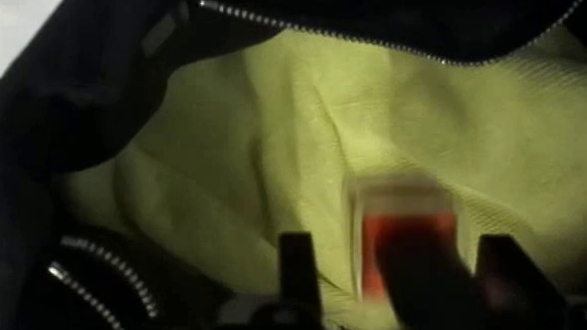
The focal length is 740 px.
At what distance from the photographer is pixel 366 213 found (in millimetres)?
264

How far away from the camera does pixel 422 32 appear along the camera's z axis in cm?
22.3

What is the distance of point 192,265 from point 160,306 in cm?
8.5

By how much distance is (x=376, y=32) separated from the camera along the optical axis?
0.218 m

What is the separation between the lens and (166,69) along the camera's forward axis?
210mm

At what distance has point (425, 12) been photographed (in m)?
0.224

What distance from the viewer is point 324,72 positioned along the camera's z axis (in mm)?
267

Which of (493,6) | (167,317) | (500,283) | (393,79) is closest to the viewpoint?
(500,283)

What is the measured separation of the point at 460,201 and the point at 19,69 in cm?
17.1

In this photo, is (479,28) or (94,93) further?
(479,28)

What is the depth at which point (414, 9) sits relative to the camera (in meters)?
0.223

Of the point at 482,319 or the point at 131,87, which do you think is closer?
the point at 482,319

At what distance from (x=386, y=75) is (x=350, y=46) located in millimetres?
16

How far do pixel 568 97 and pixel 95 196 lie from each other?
166 millimetres

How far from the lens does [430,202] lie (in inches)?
10.49

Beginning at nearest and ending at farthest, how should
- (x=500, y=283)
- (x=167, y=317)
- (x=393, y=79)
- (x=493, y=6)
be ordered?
1. (x=500, y=283)
2. (x=167, y=317)
3. (x=493, y=6)
4. (x=393, y=79)

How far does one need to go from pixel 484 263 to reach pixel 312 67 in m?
0.122

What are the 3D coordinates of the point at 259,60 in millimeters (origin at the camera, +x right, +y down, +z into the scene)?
(-13, -39, 272)

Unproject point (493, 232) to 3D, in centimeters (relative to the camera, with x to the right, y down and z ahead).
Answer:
(7.2, 2.5, 27.2)

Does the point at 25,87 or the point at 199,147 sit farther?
the point at 199,147

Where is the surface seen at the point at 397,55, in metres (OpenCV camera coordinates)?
(0.036, -0.039, 0.263)

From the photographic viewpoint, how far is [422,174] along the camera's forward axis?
270 mm

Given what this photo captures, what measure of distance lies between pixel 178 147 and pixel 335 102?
6.1 centimetres
